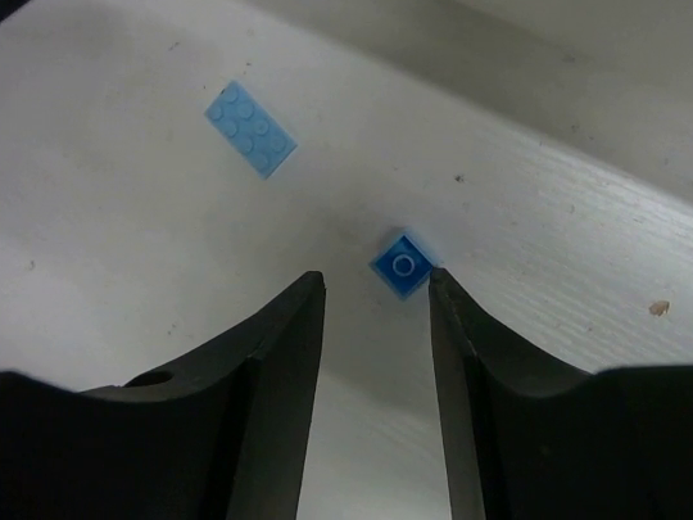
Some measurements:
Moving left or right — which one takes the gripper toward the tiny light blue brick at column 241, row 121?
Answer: Left
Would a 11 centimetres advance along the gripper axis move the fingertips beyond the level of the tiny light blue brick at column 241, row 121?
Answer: Yes
